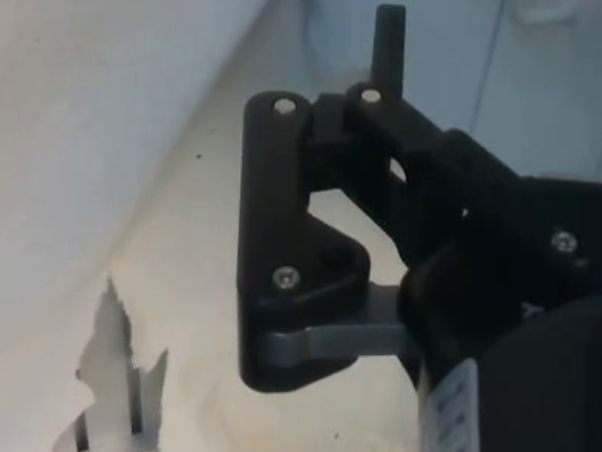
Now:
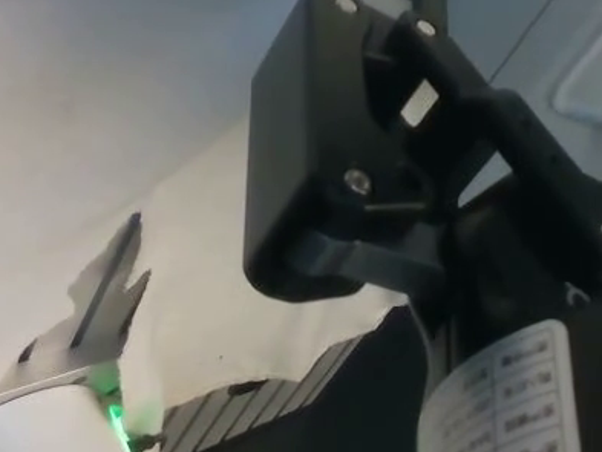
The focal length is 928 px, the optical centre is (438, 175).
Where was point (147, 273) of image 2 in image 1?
[165, 353]
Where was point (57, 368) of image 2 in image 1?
out of view
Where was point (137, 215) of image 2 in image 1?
[112, 291]
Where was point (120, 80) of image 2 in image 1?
[6, 158]
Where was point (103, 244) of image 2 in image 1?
[89, 327]
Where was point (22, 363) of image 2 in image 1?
out of view
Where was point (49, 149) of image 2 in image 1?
out of view
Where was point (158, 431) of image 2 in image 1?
out of view
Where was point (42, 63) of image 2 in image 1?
out of view
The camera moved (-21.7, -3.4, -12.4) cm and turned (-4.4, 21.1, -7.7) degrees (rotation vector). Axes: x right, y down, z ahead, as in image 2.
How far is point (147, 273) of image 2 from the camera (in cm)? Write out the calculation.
Match in image 1: (165, 353)
Lens distortion: small
Without the rotation = (165, 353) rotated by (4.4, -21.1, 7.7) degrees = (-290, 237)
Shift in x = -290 - 147 = -437 px
Pixels from centre = -290 - 438 = -728 px
Depth = (focal length * move right - pixels from centre * move ahead) / shift = (928 * (-21.7) - (-728) * (-12.4)) / (-437) = (-20137.6 - 9027.2) / (-437) = -29164.8 / (-437) = 66.7 cm
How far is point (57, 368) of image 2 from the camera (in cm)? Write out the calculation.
Match in image 1: out of view, so can't triangulate
Depth: about 70.7 cm
